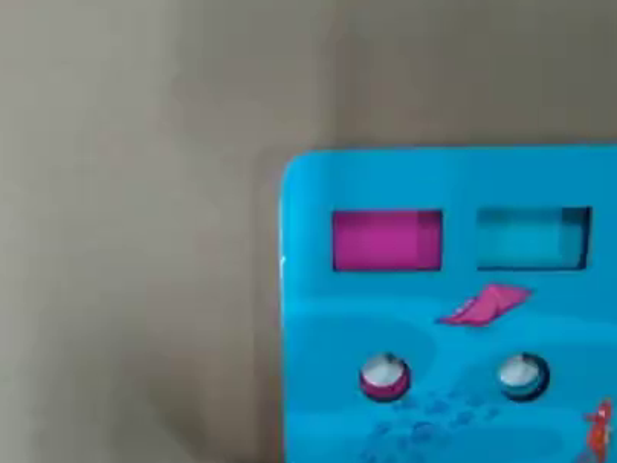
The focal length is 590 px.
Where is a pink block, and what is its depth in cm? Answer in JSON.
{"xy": [373, 240], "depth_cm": 13.4}
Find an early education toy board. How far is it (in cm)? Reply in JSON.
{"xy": [532, 333], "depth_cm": 13.6}
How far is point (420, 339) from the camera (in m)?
0.14
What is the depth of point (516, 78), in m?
0.13
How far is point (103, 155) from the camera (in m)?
0.14
